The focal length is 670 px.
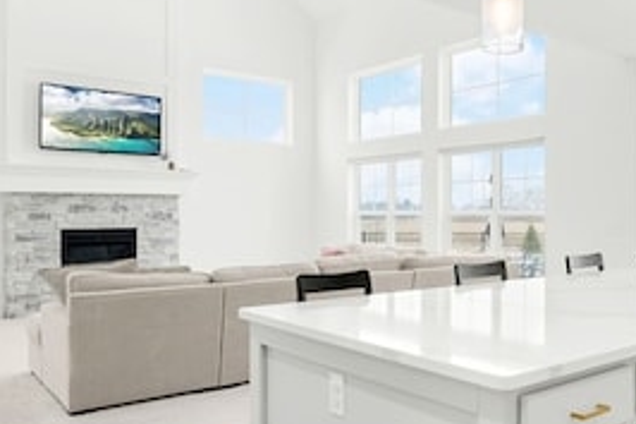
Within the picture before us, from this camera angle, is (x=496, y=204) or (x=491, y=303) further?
(x=496, y=204)

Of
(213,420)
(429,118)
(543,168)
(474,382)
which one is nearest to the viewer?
(474,382)

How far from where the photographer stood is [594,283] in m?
2.77

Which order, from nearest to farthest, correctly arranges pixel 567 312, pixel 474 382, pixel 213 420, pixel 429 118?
pixel 474 382
pixel 567 312
pixel 213 420
pixel 429 118

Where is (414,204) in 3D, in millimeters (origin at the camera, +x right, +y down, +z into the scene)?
(1313, -92, 8839)

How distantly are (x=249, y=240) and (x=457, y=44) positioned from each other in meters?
4.07

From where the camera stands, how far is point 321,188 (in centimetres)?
1055

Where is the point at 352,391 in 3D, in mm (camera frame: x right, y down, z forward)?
(100, 470, 1771)

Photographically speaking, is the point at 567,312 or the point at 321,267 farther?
the point at 321,267

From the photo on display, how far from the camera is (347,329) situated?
1.84m

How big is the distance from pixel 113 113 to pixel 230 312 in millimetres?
5059

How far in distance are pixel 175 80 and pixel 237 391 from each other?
225 inches

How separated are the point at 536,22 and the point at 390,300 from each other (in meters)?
3.61

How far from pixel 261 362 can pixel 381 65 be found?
7575 millimetres

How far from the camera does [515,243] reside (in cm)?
732

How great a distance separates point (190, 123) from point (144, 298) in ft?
17.9

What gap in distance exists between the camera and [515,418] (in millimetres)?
1304

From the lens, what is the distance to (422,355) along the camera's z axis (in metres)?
1.48

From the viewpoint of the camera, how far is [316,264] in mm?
5216

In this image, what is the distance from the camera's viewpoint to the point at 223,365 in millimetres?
4676

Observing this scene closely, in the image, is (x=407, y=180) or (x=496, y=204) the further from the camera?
(x=407, y=180)

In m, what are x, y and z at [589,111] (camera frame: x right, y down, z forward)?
(2.72, -1.02, 6.36)

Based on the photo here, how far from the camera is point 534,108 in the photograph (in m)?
7.14
